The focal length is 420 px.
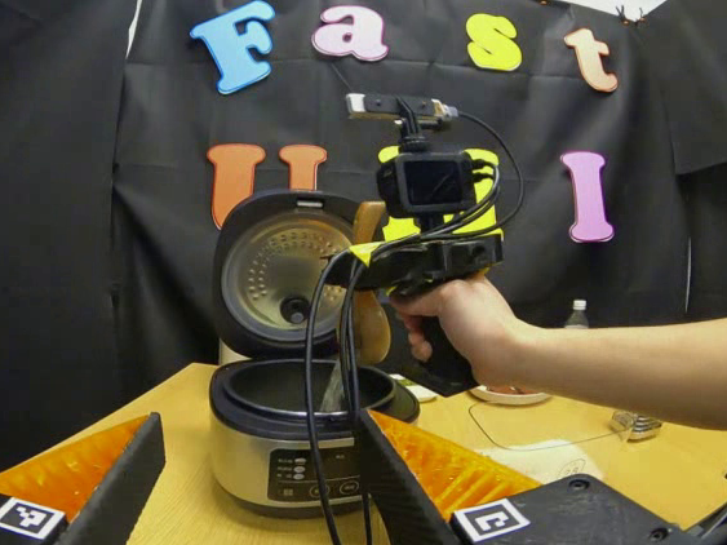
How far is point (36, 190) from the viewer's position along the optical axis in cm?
67.3

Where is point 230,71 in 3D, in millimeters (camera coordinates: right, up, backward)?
(-343, 629, -965)

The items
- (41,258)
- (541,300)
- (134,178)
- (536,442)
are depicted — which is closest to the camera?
(536,442)

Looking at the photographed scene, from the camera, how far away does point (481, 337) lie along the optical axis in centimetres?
27.9

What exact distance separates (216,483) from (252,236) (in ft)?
1.090

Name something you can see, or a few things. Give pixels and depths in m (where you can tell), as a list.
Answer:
- rice cooker [288, 455]: 0.315 m
- wooden spoon [372, 306]

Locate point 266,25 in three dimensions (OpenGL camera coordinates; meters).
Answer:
(-0.242, 0.810, -0.967)

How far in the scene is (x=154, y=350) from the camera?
0.983 metres

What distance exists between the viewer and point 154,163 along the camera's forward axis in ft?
3.067

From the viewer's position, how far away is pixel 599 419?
0.585 m

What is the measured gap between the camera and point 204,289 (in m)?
0.973

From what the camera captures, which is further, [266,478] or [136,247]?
[136,247]

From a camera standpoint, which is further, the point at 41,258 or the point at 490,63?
the point at 490,63

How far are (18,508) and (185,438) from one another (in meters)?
0.517

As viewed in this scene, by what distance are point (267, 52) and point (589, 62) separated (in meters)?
0.988

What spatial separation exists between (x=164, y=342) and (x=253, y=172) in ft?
1.851

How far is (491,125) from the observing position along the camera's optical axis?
3.371 feet

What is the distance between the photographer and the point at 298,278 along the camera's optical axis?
0.516m
